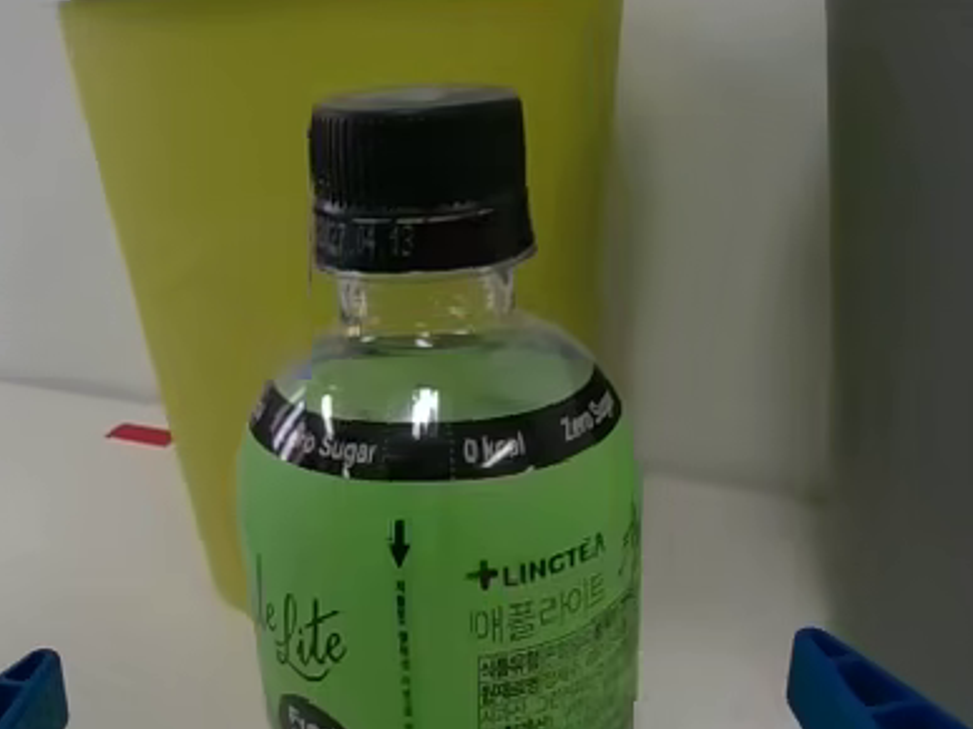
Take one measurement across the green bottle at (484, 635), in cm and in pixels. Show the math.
Physical span ≈ 5.7 cm
Edges: (257, 635), (634, 635)
Apparent span = 634 − 257 = 377 px
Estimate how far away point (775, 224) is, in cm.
41.3
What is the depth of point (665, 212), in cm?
43.0
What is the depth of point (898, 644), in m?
0.30
